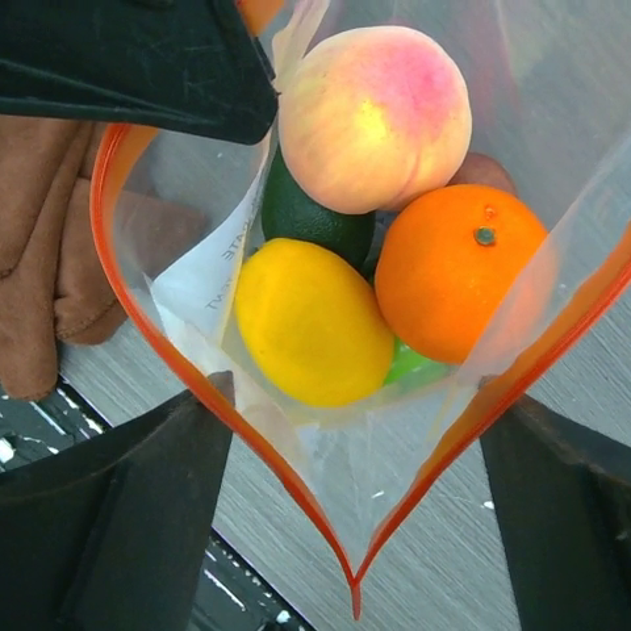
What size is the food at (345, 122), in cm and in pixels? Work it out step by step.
Real span ≈ 7.8 cm
Opposite edges: (279, 131), (469, 106)
Apparent span = √((469 − 279)² + (131 − 106)²) = 192 px
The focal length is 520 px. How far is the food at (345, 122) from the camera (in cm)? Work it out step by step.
Depth = focal length × real span ÷ apparent span = 520 × 7.8 ÷ 192 = 21.1 cm
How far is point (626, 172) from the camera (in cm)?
36.4
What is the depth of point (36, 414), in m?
0.332
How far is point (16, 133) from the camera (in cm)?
28.5
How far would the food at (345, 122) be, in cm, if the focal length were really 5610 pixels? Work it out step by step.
Depth = focal length × real span ÷ apparent span = 5610 × 7.8 ÷ 192 = 227.9 cm
